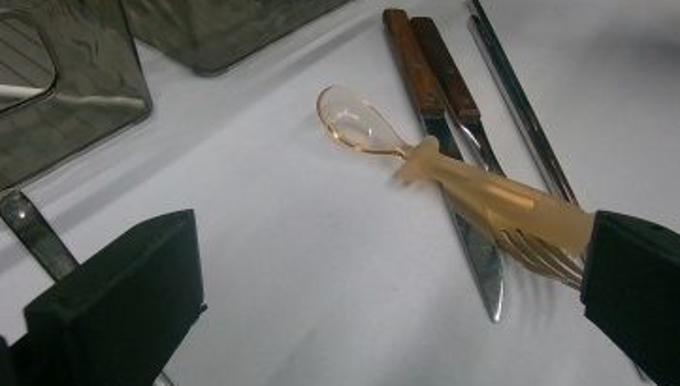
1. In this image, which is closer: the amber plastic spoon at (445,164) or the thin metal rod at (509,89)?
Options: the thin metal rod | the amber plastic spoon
the amber plastic spoon
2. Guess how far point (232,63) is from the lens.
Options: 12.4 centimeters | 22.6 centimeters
22.6 centimeters
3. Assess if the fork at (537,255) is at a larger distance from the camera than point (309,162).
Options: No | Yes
No
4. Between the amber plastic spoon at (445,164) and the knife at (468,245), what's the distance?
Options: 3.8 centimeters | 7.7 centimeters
3.8 centimeters
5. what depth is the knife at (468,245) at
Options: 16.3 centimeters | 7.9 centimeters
16.3 centimeters
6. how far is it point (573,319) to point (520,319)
2.1 centimeters
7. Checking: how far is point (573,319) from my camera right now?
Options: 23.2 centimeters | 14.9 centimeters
14.9 centimeters
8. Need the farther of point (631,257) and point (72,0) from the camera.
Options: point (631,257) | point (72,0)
point (72,0)
